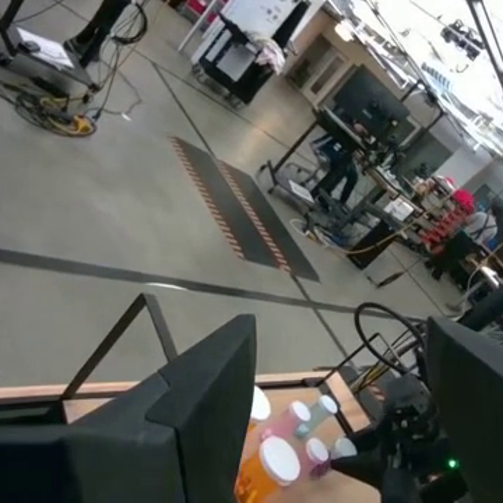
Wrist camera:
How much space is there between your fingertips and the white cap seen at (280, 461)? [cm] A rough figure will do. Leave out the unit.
36
